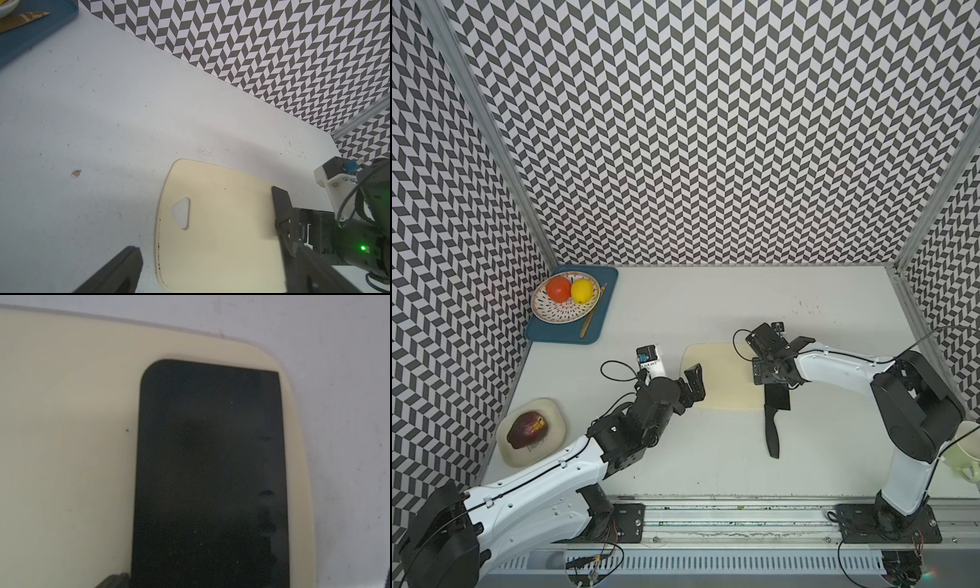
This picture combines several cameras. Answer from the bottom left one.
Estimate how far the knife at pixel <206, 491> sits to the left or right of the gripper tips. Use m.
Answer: 0.013 m left.
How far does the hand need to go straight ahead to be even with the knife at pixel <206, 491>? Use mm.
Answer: ~18 mm.
